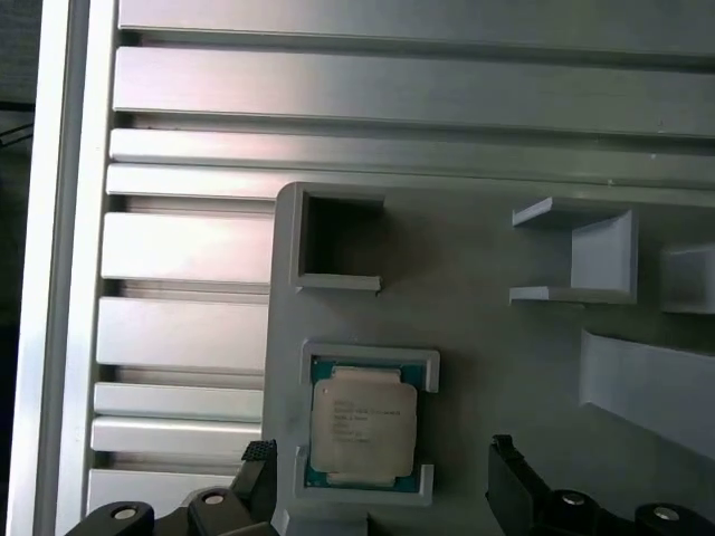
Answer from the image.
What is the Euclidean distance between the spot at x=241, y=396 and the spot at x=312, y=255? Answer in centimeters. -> Around 7.6 cm
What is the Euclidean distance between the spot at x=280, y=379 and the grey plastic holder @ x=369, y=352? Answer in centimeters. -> Around 4.2 cm
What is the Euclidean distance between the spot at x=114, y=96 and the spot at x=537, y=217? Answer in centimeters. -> Around 20.1 cm
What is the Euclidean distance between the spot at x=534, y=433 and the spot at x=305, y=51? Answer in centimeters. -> Around 20.8 cm
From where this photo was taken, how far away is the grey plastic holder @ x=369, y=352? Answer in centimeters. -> Around 18.6 cm
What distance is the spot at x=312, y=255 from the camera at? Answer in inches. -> Around 7.3 in
